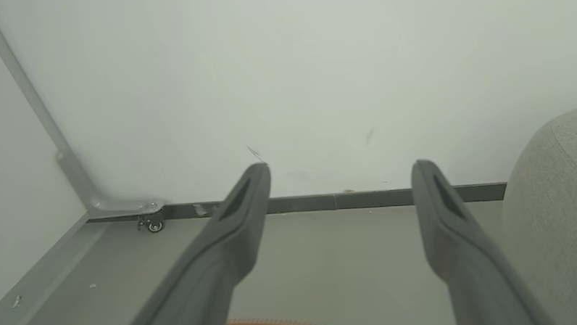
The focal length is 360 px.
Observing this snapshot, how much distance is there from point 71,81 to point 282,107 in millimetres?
483

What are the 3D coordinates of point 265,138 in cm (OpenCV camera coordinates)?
(-5.0, -5.4, 81.2)

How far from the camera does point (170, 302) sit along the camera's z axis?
7.1 cm

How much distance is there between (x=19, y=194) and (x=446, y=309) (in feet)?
2.939

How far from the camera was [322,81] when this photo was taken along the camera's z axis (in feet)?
2.315

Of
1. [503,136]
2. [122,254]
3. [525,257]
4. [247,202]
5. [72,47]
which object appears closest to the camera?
[247,202]

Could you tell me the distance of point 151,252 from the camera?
914 millimetres

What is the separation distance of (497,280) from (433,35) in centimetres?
62.7

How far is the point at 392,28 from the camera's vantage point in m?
0.619

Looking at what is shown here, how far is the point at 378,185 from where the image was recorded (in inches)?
32.02

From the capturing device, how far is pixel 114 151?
933 millimetres

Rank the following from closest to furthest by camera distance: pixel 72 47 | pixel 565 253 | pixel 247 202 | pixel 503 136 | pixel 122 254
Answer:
1. pixel 247 202
2. pixel 565 253
3. pixel 503 136
4. pixel 72 47
5. pixel 122 254

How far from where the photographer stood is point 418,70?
2.126 ft

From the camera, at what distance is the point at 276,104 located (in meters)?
0.758

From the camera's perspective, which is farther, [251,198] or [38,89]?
[38,89]

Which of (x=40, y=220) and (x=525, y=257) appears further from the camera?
(x=40, y=220)

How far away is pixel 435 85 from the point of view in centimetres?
65.7

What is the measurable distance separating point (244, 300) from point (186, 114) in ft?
1.355

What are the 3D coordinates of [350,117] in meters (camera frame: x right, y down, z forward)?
(0.127, -0.093, 0.734)

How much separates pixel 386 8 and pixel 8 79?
815mm

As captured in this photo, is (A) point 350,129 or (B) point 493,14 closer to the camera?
(B) point 493,14

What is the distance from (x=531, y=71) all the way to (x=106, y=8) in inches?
31.65

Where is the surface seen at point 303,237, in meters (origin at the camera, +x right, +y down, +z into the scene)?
(0.034, 0.170, 0.824)
